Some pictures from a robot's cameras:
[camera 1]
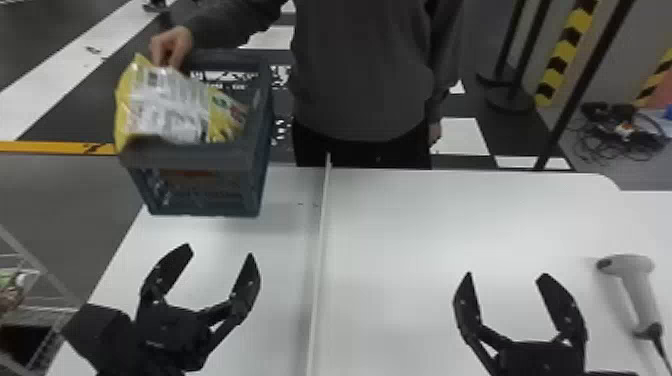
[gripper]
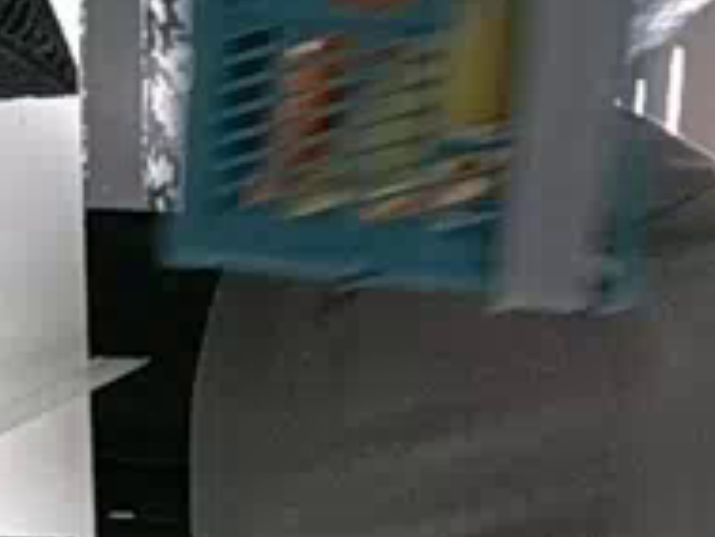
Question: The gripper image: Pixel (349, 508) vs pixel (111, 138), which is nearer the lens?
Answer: pixel (349, 508)

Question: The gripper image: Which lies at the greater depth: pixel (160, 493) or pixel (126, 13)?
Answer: pixel (126, 13)

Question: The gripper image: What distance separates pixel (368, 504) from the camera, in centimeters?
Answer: around 65.4 cm

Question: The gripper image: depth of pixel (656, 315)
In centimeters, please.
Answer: around 65.8 cm

